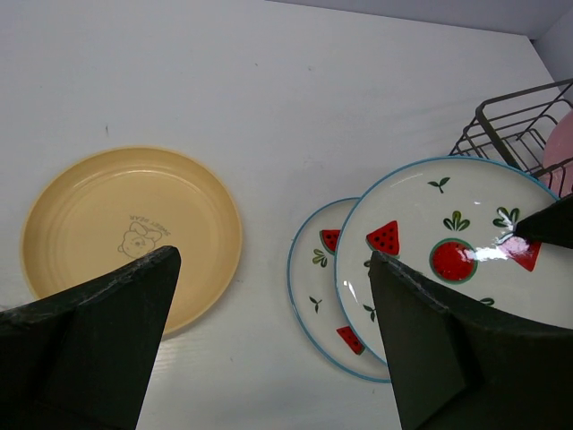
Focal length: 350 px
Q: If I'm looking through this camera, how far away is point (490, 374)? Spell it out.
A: Six centimetres
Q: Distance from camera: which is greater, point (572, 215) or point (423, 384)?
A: Point (572, 215)
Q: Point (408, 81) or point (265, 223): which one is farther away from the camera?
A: Point (408, 81)
